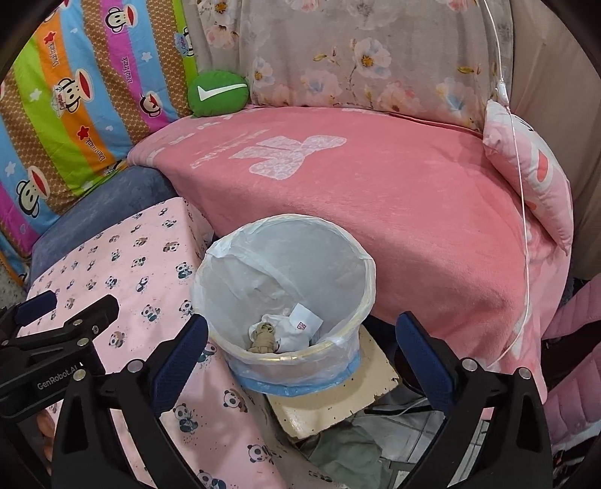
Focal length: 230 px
1. Compute the depth of the green round cushion @ (218, 96) in camera coordinates.
Somewhere near 97.2 cm.
2. What's the distance to the spot at (436, 135) from the camera position?
Roughly 56.6 cm from the viewpoint.
3. Which lies at the greater depth: the brown crumpled wad @ (263, 337) or the floral cover @ (357, 68)?
The floral cover.
4. Give me the depth of the cream block @ (338, 395).
About 39.7 cm from the camera.
